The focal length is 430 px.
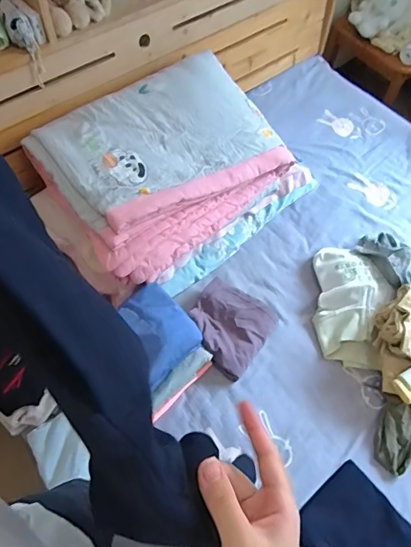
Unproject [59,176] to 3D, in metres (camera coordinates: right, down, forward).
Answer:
(-0.302, -0.201, 0.894)

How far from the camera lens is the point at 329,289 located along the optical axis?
1.090 metres

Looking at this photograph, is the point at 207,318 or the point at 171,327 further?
the point at 207,318

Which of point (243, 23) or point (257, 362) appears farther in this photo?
point (243, 23)

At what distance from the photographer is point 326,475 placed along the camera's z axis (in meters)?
0.909

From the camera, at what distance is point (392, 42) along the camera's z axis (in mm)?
1698

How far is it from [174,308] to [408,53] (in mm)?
1410

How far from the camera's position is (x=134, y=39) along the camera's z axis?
1.067 metres

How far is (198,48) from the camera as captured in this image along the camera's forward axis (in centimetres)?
120.9

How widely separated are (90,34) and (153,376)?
0.780 m

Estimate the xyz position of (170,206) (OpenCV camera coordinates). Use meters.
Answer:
(-0.073, -0.142, 0.917)

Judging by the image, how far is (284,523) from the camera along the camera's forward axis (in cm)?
27.9

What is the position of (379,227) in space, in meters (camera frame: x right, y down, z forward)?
(0.502, -0.133, 1.249)

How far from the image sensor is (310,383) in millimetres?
1025

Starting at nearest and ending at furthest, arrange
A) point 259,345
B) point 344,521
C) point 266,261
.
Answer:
point 344,521, point 259,345, point 266,261

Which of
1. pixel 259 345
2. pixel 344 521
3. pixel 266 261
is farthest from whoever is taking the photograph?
pixel 266 261

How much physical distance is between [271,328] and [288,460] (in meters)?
0.296

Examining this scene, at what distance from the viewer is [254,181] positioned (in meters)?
1.059

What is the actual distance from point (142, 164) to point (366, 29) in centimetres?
128.8

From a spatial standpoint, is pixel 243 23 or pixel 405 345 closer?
pixel 405 345

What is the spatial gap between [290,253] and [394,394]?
46.0cm

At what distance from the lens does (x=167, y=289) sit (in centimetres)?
106.3

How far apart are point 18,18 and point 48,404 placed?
31.15 inches
